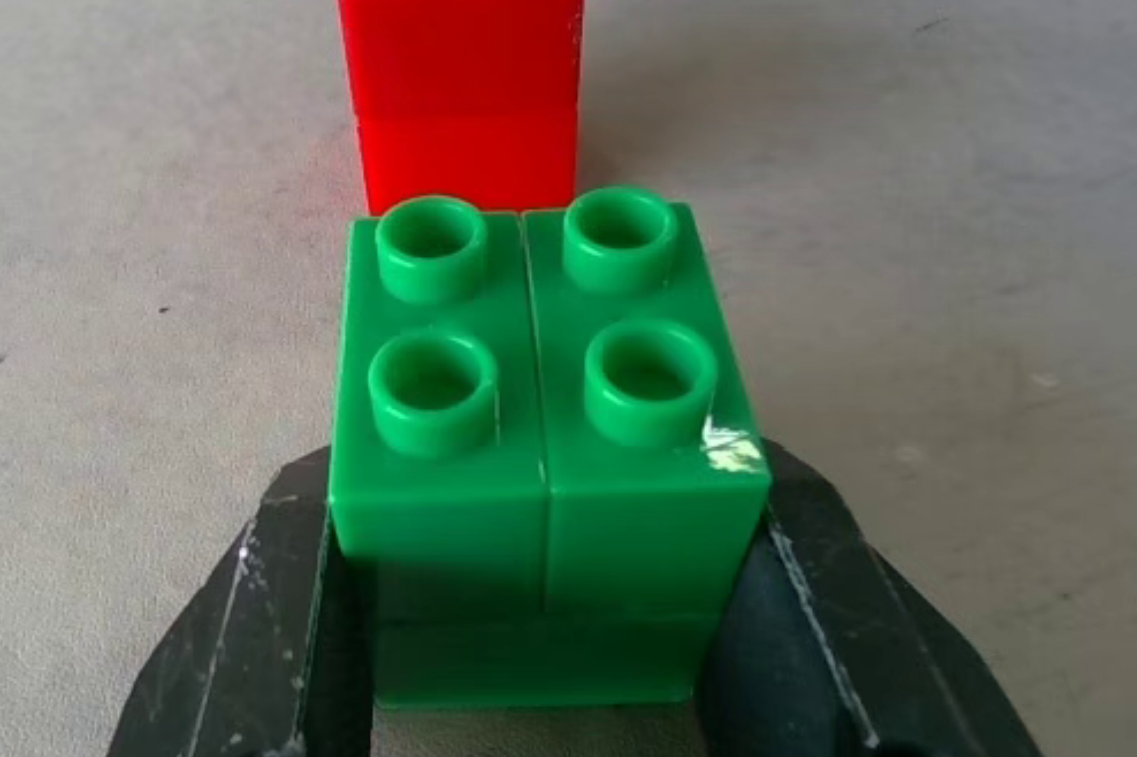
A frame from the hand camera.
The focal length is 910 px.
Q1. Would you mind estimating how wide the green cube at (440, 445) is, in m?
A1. 0.017 m.

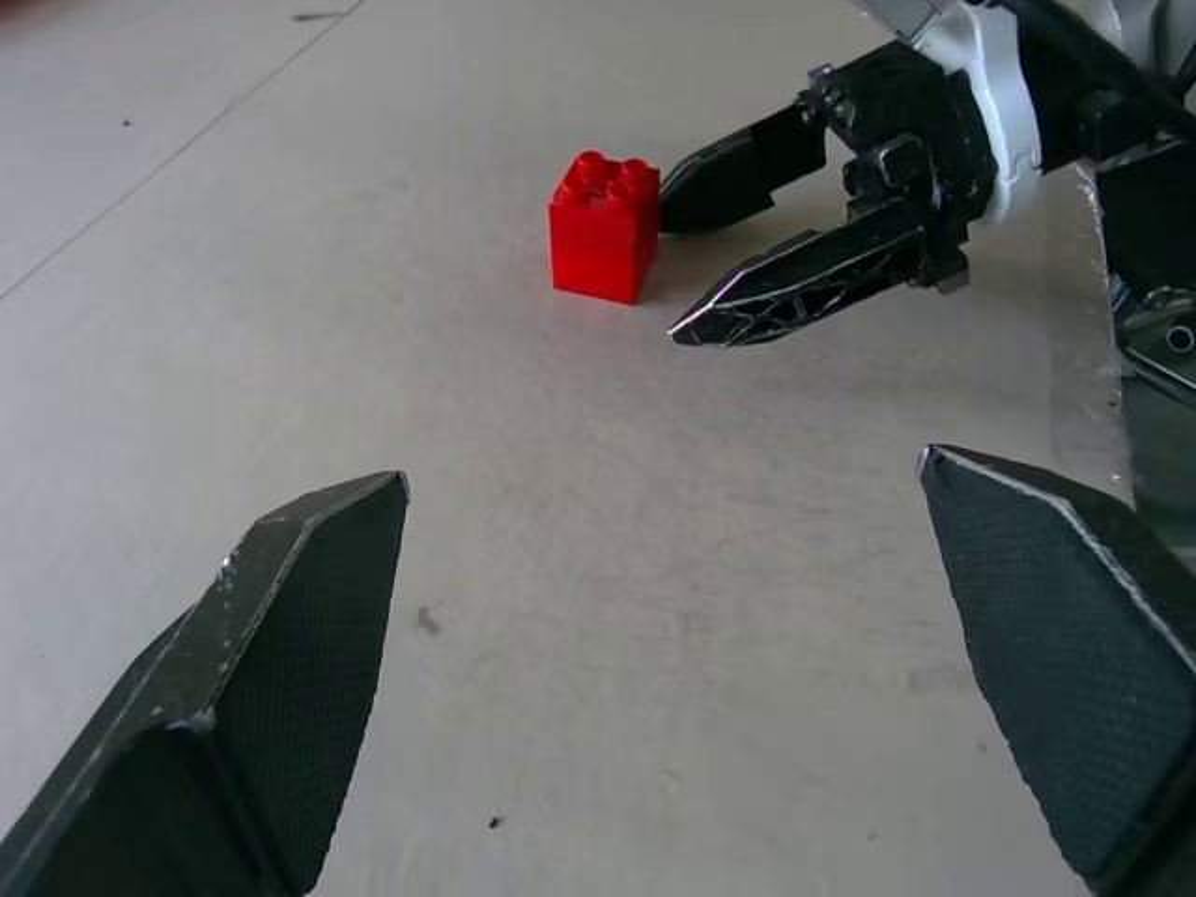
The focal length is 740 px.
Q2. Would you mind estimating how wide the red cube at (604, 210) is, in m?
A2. 0.040 m.

